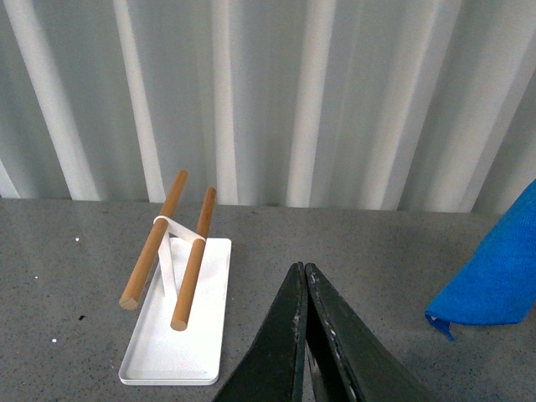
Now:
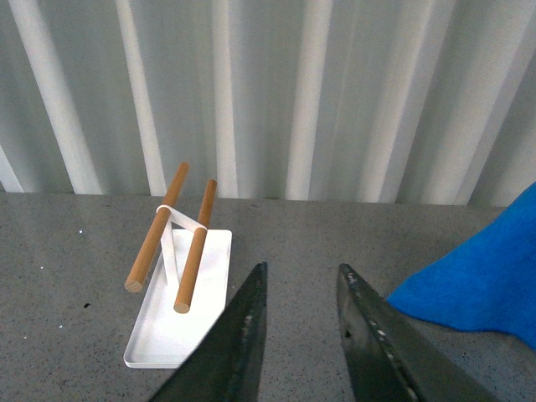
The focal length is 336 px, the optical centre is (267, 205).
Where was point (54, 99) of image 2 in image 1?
[51, 104]
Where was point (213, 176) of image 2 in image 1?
[212, 183]
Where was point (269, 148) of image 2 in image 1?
[269, 154]
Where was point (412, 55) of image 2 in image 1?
[416, 61]
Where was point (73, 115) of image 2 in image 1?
[70, 120]
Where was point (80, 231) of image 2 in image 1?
[77, 239]
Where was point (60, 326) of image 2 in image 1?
[54, 339]
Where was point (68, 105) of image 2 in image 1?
[65, 110]
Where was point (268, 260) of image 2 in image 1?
[269, 269]
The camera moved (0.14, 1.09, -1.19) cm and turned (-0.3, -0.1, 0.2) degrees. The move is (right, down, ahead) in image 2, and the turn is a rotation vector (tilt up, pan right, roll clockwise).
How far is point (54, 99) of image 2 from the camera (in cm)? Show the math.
Same point in image 1: (51, 104)
Lens distortion: small
Corrected for the turn = (51, 104) rotated by (0.3, 0.1, -0.2) degrees = (51, 103)
Disparity in y = 103 − 99 = 4 px, too small to triangulate
Depth ≈ 56.8 cm
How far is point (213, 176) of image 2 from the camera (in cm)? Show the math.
Same point in image 1: (212, 183)
Lens distortion: small
Corrected for the turn = (212, 183) rotated by (0.3, 0.1, -0.2) degrees = (213, 181)
Disparity in y = 181 − 176 = 5 px, too small to triangulate
Depth ≈ 68.7 cm
